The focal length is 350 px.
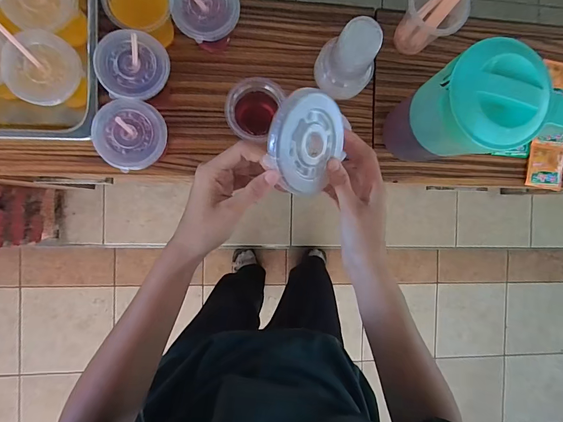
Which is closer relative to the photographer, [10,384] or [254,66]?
[254,66]

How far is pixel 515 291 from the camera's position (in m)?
1.34

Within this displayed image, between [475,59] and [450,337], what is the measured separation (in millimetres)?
1234

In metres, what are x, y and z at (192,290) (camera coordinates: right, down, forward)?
(-0.306, 0.275, 1.241)

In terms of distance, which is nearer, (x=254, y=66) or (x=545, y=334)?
(x=254, y=66)

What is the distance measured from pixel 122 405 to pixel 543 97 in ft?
1.73

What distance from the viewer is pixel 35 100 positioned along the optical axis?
46.9cm

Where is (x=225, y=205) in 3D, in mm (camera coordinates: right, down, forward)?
(-46, -5, 298)

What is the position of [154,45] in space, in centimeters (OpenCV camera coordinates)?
(-16.5, -21.6, 47.1)

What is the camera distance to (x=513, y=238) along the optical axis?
1251 millimetres

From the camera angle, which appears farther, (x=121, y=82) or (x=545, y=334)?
(x=545, y=334)

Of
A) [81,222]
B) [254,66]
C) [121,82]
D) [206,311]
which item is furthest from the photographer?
[81,222]

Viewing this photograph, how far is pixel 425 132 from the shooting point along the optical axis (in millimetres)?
446

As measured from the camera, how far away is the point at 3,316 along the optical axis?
3.911 feet

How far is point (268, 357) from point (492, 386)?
4.417 feet

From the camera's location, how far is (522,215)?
1.24 metres

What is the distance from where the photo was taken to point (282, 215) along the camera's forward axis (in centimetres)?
118.4

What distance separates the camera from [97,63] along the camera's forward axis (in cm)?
47.2

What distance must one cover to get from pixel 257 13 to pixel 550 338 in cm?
159.1

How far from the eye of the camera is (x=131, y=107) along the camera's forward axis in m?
0.47

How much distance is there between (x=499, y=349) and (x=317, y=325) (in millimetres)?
1133

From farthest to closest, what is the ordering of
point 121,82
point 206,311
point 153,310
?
1. point 206,311
2. point 121,82
3. point 153,310

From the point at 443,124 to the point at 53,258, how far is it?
1246mm
